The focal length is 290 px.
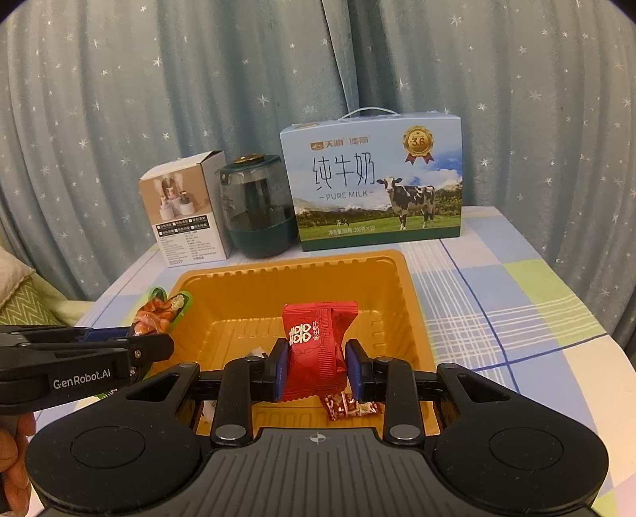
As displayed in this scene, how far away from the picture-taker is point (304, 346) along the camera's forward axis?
5.31 inches

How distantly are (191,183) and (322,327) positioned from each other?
0.409m

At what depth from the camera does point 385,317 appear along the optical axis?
0.318 m

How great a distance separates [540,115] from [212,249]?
77.0 cm

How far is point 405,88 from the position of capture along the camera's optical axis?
47.6 centimetres

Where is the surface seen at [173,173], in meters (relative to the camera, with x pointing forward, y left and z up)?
(0.434, 0.238, 0.170)

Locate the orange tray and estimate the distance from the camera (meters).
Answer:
(406,294), 0.263 meters

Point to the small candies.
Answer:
(350, 406)

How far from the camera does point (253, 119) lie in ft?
2.072

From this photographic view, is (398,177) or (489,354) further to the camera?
(398,177)

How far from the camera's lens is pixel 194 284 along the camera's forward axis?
348mm

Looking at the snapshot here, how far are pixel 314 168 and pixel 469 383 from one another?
397mm

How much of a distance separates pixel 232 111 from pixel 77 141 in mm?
498

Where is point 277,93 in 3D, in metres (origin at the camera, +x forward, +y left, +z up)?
(0.580, 0.089, 0.411)

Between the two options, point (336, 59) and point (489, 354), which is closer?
point (489, 354)

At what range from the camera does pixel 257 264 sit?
0.342 m

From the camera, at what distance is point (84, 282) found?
894mm

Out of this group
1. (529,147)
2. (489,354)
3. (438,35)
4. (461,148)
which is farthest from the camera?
(529,147)

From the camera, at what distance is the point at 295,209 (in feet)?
1.510
